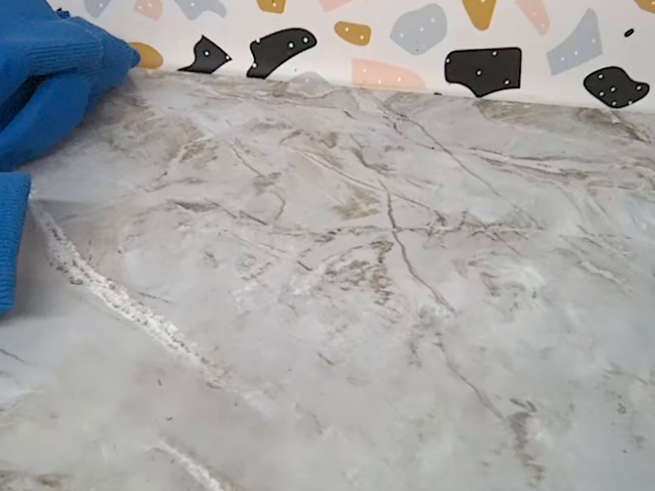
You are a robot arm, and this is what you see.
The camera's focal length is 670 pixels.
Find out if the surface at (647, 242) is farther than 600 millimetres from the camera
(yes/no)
no
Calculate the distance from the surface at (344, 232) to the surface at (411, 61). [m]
approx 0.202 metres
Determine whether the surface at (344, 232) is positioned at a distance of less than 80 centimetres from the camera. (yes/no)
yes
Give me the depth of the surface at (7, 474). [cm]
The surface at (7, 474) sits about 21.5 centimetres away.
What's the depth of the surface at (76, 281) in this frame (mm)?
Estimated at 286 millimetres.
